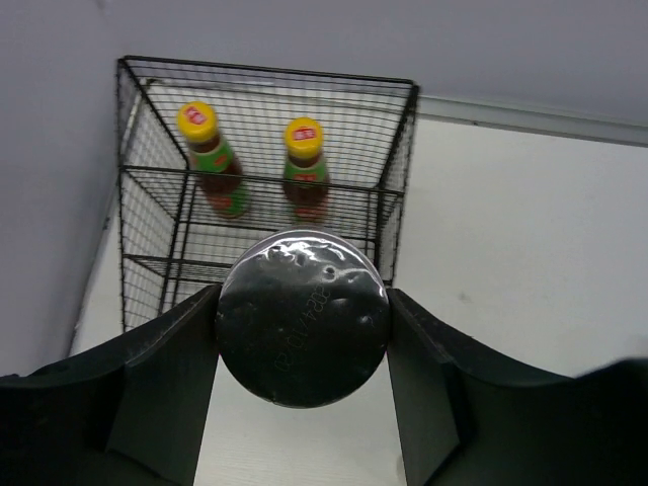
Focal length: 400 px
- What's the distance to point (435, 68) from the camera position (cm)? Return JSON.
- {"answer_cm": 54.4}
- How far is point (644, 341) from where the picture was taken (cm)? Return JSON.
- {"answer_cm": 50.4}
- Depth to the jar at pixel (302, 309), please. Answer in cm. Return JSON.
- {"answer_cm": 12.3}
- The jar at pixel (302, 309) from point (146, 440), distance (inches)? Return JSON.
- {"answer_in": 2.2}
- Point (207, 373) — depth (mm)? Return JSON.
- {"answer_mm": 125}
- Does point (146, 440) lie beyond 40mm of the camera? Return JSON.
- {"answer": true}
